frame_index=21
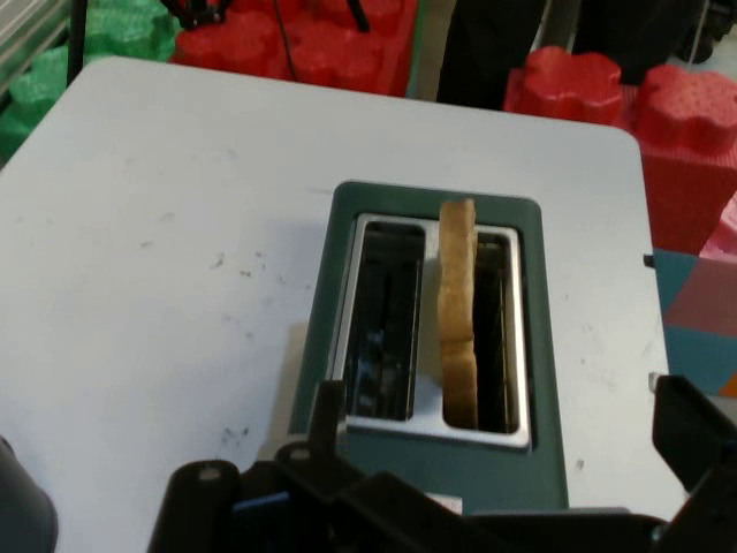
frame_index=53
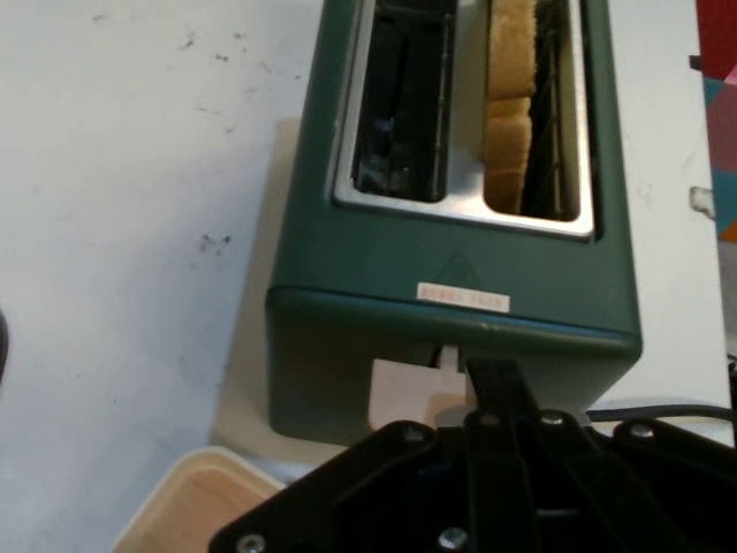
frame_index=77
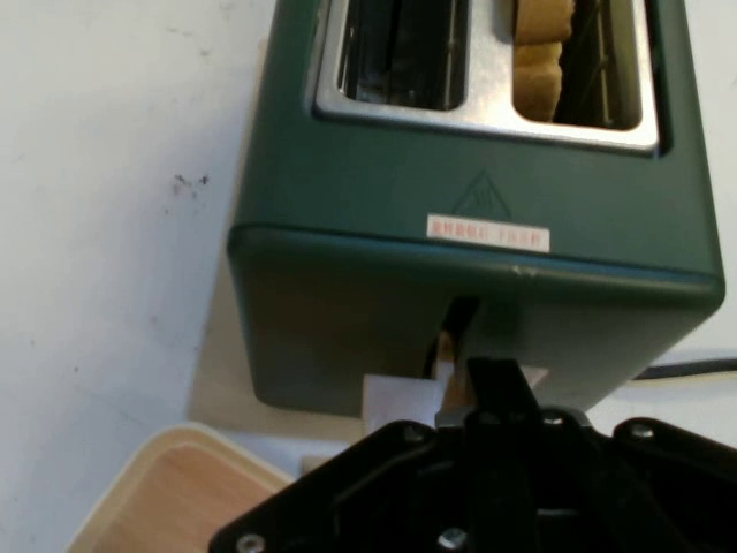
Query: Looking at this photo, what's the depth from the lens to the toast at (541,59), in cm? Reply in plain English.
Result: In this image, the depth of the toast at (541,59) is roughly 19.7 cm.
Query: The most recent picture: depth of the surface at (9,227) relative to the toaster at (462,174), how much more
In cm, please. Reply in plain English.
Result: The difference in camera distance, the surface at (9,227) minus the toaster at (462,174), is 16.0 cm.
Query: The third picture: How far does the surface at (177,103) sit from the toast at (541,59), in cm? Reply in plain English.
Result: The straight-line distance between the toast at (541,59) and the surface at (177,103) is 23.7 cm.
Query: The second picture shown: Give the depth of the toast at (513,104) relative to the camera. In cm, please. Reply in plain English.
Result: The toast at (513,104) lies at roughly 24.0 cm from the camera.
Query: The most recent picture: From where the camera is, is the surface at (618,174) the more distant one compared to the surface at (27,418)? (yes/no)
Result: No.
